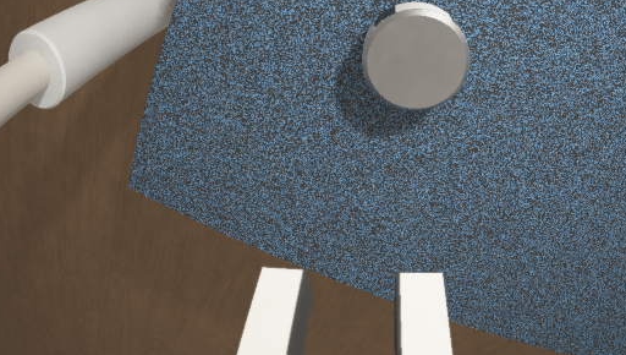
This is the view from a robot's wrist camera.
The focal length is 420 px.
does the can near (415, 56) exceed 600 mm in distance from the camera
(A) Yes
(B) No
B
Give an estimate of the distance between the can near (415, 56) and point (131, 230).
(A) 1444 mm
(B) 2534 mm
A
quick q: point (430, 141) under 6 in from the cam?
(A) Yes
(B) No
B
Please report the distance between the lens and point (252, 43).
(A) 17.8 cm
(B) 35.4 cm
B
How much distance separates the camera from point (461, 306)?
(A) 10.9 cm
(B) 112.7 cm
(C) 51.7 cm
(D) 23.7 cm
C
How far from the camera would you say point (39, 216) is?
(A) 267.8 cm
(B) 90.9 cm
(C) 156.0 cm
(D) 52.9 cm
C
